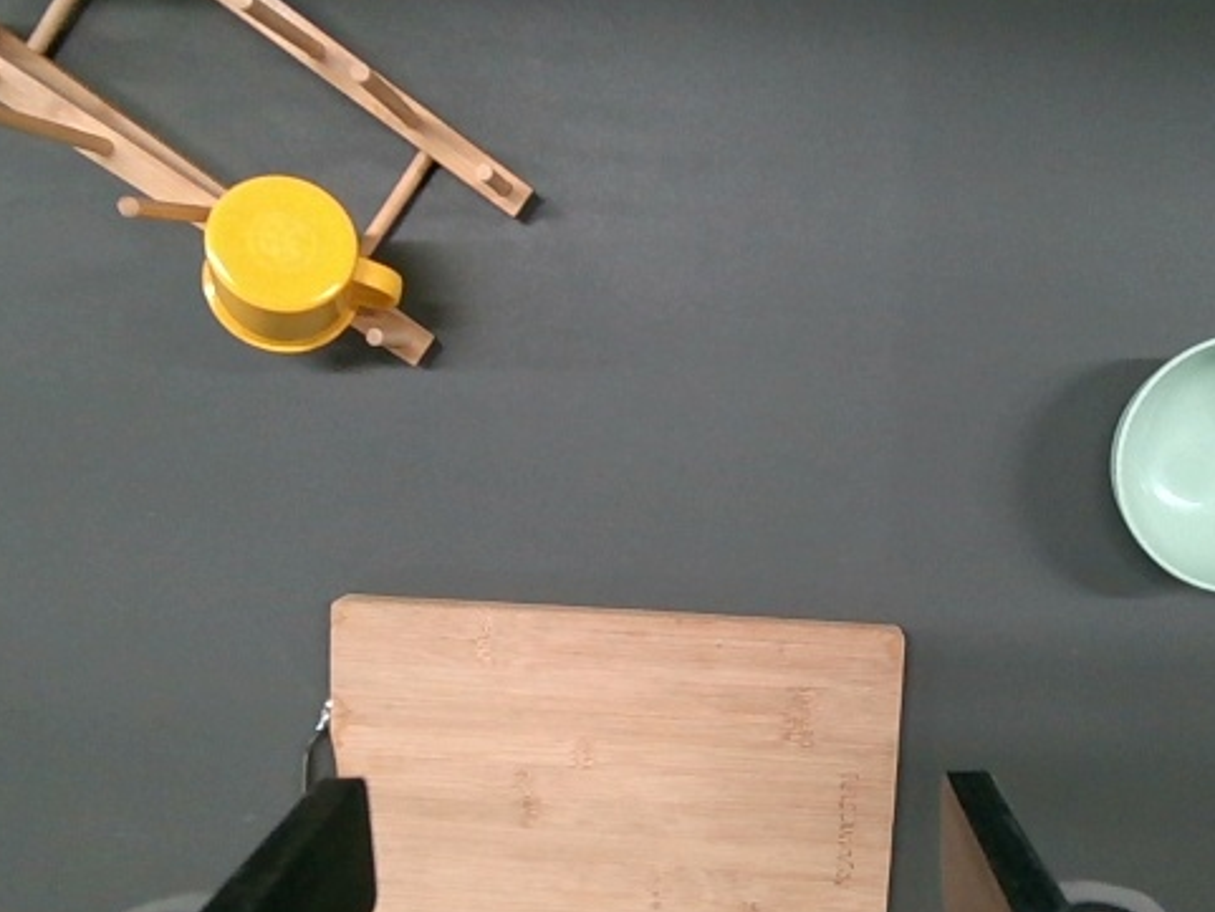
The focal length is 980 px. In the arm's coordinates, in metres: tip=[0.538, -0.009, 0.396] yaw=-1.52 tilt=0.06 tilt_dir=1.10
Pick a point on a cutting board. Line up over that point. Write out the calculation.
Cutting board: pixel (632, 809)
Spot straight below the gripper: (741, 534)
Error right in the picture ≈ -0.066 m
Error up in the picture ≈ -0.158 m
Picture right, in the arm's axes = (cos(yaw), sin(yaw)) = (cos(-1.52), sin(-1.52)) = (0.051, -0.999)
Picture up, in the arm's axes = (-sin(yaw), cos(yaw)) = (0.999, 0.051)
Move = error right · picture right + error up · picture up = -0.066 · (0.051, -0.999) + (-0.158) · (0.999, 0.051) = (-0.161, 0.058) m
Target = tip + move = (0.538, -0.009) + (-0.161, 0.058) = (0.377, 0.049) m
Distance to move = √((-0.161)² + 0.058²) = 0.171 m
Lined up before moving (within 0.02 m)? 0.171 ≥ 0.02, so no
